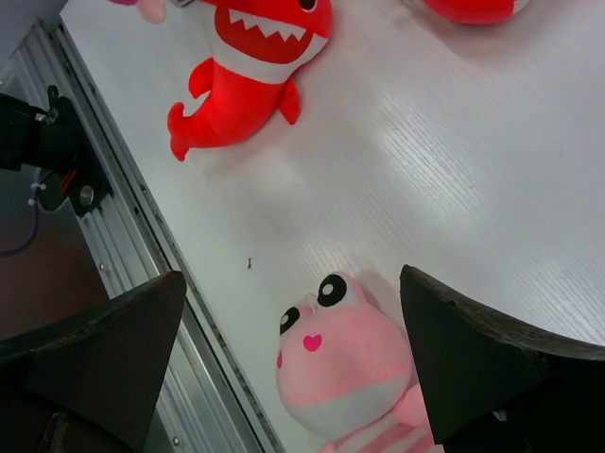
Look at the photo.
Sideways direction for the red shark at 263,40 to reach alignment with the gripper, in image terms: right.
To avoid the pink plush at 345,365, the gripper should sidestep left.
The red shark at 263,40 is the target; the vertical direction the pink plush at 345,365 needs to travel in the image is up.
